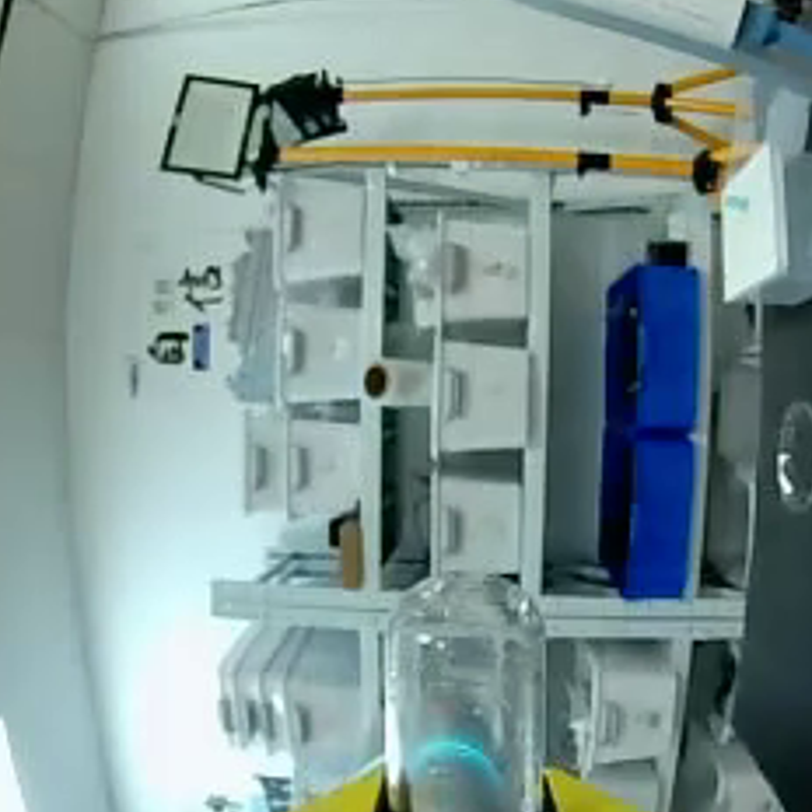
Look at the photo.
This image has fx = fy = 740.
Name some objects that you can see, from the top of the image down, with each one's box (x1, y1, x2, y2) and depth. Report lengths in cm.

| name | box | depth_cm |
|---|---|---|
| white storage bin | [276, 178, 368, 284] | 178.2 |
| white storage bin | [438, 217, 528, 322] | 176.5 |
| blue storage bin | [606, 262, 704, 434] | 170.4 |
| white storage bin | [276, 301, 364, 406] | 188.6 |
| white storage bin | [438, 340, 532, 452] | 176.9 |
| white storage bin | [245, 410, 290, 514] | 200.8 |
| white storage bin | [284, 420, 360, 518] | 198.4 |
| blue storage bin | [598, 427, 696, 598] | 178.7 |
| white storage bin | [434, 472, 522, 574] | 192.0 |
| white storage bin | [270, 630, 371, 791] | 203.0 |
| white storage bin | [574, 640, 679, 770] | 185.7 |

